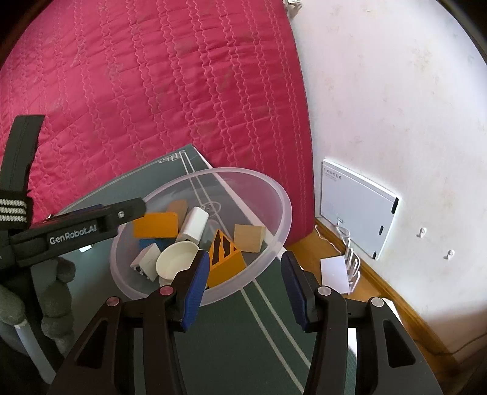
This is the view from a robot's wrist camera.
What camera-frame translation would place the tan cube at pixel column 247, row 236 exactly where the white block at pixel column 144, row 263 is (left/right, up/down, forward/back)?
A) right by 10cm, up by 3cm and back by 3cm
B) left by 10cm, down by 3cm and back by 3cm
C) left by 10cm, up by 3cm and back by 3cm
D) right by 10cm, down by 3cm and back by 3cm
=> B) left by 10cm, down by 3cm and back by 3cm
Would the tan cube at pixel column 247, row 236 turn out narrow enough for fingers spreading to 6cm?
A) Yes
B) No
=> A) Yes
